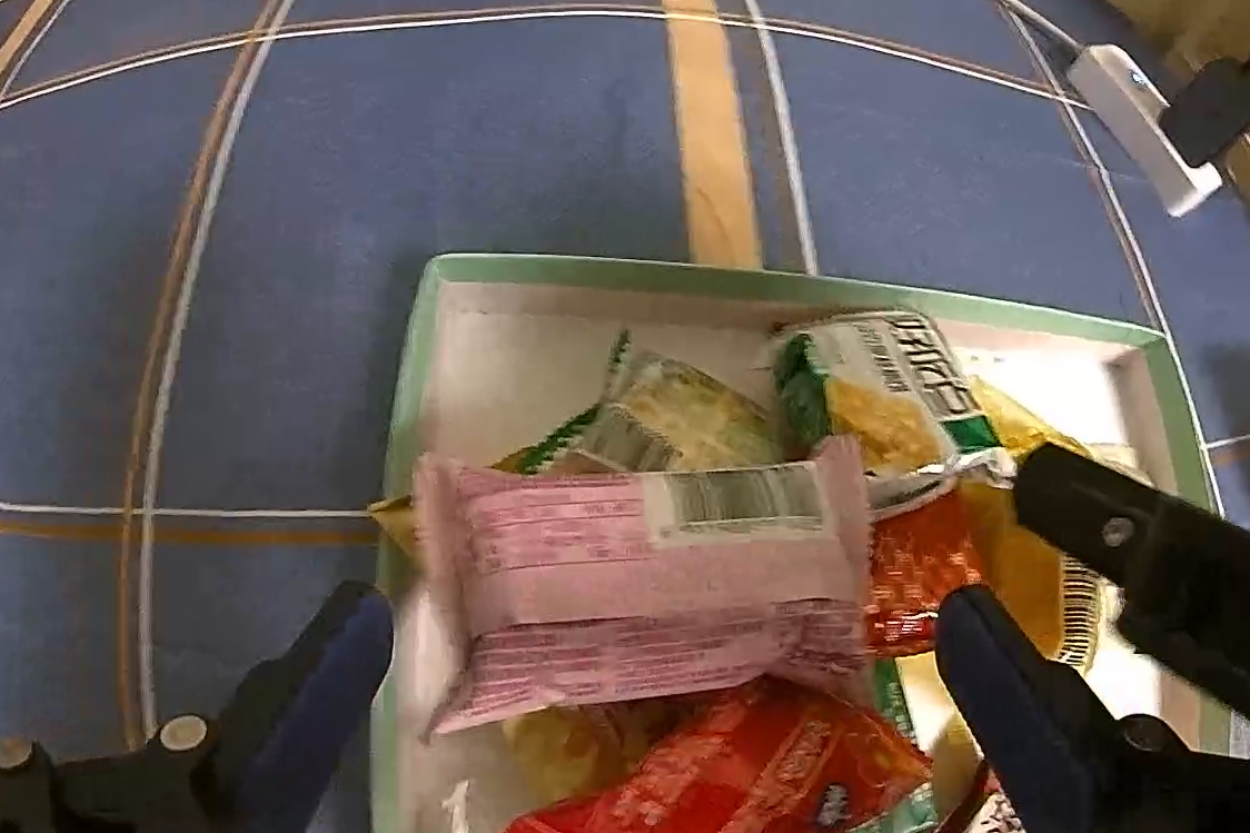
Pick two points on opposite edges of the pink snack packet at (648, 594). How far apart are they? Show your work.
True span ≈ 4.4 cm
Edge pixels: (639, 473), (656, 695)
Span in the image = √((656 − 639)² + (695 − 473)²) = 223 px
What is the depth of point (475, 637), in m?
0.119
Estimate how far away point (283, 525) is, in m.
0.185
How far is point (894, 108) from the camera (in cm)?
29.0
